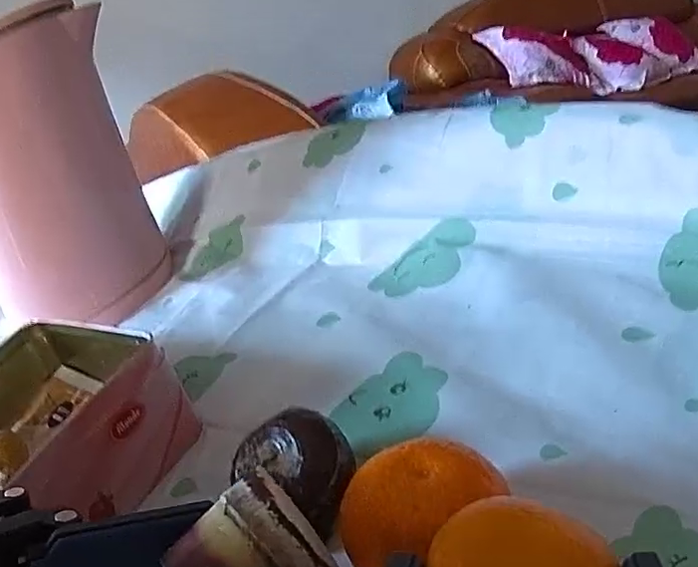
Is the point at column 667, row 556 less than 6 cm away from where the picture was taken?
No

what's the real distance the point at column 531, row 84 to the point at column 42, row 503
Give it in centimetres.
About 230.7 cm

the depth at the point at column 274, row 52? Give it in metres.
About 2.517 m

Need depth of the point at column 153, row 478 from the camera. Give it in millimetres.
About 236 mm

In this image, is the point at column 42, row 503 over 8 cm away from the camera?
Yes

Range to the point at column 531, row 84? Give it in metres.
About 2.196 m

